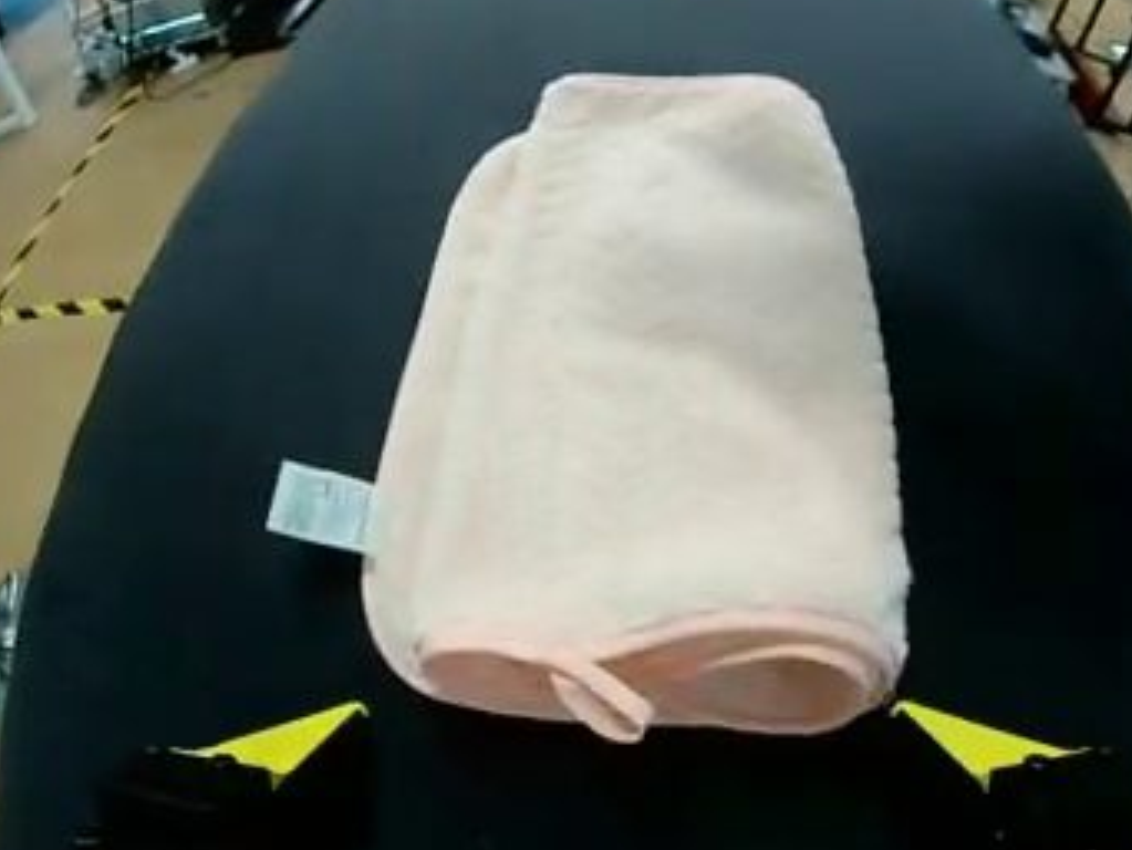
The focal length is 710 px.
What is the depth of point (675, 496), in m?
0.241
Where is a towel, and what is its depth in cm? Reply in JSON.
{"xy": [642, 393], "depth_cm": 26.7}
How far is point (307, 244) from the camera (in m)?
0.359
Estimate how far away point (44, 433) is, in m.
1.116
